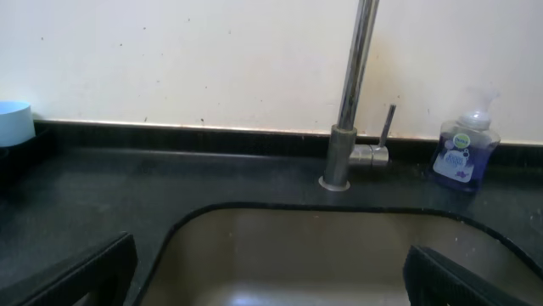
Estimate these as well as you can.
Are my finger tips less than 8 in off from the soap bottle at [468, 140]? No.
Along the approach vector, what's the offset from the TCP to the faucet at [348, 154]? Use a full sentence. The forward distance from the fingertips along the approach axis to the faucet at [348, 154] is 11.5 in.
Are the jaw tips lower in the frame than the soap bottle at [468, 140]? Yes.
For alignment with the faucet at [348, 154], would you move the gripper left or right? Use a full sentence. The side of the gripper that the faucet at [348, 154] is on is the right.
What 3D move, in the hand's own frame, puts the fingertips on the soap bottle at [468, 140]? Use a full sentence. The fingertips will meet the soap bottle at [468, 140] after a gripper-frame move of 11.7 in to the right, 4.0 in down and 12.5 in forward.
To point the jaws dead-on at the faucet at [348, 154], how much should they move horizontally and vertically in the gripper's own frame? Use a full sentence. The alignment correction needed for the faucet at [348, 154] in gripper coordinates is 4.3 in to the right and 4.5 in down.
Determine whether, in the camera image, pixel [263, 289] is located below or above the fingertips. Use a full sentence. In the camera image, pixel [263, 289] is below the fingertips.
